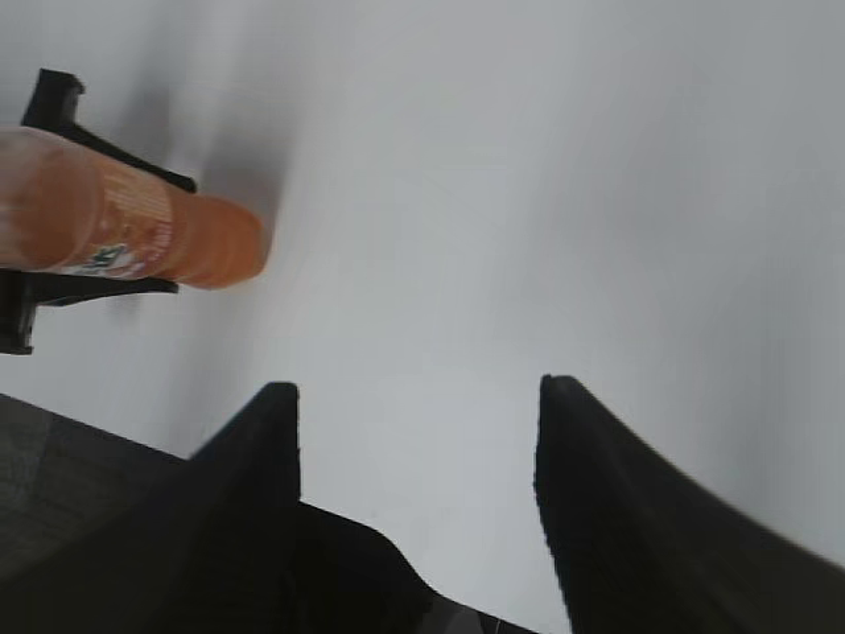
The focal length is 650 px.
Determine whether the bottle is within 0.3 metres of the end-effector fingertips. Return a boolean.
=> True
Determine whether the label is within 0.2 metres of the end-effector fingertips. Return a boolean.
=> False
